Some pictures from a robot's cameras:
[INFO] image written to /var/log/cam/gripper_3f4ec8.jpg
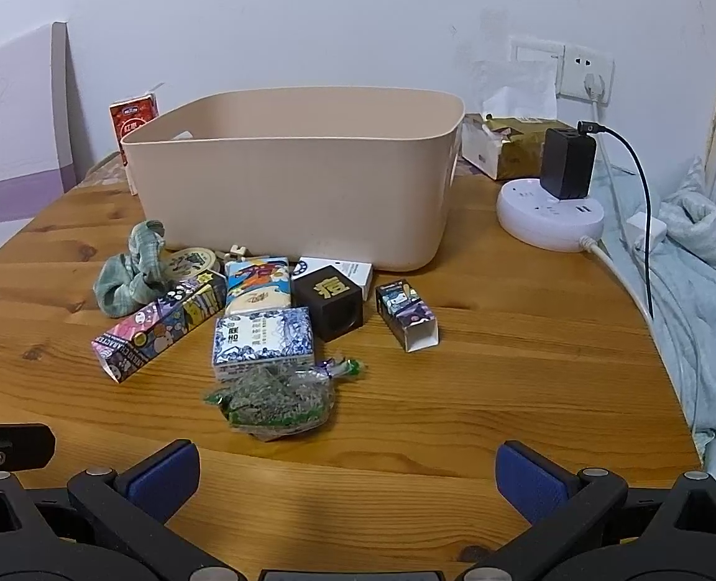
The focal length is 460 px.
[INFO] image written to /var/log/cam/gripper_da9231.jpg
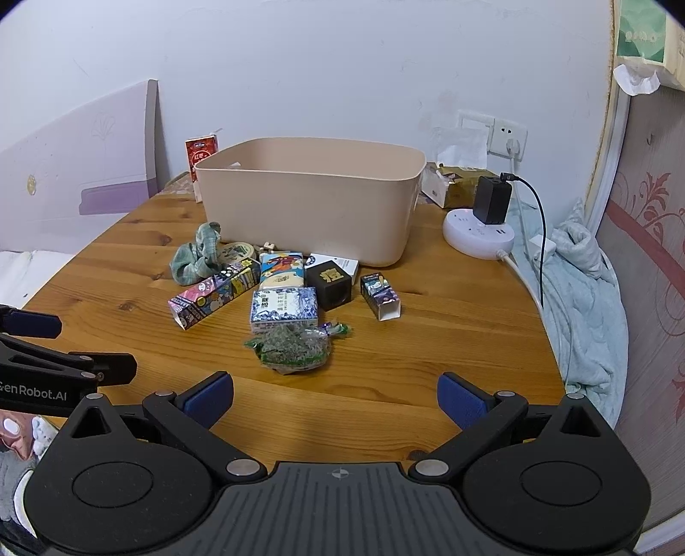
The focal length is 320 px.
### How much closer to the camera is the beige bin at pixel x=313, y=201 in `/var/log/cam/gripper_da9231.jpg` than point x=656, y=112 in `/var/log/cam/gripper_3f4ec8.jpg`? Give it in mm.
292 millimetres

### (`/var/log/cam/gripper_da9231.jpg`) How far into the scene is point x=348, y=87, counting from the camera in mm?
610 millimetres

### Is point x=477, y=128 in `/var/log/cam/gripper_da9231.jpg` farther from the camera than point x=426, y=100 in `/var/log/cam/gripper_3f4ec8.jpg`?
Yes

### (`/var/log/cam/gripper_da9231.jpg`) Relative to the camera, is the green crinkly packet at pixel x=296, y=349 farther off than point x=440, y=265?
No

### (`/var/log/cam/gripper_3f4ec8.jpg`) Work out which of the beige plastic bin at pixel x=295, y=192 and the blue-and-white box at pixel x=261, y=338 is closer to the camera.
The blue-and-white box

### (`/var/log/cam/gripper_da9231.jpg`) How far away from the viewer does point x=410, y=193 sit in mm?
329 millimetres

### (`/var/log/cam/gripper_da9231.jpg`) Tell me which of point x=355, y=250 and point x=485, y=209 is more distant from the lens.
Point x=485, y=209

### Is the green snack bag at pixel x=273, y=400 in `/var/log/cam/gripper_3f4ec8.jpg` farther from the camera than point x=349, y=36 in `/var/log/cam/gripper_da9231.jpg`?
No

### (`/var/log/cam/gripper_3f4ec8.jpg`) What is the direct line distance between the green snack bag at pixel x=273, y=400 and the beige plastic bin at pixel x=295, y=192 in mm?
169 millimetres

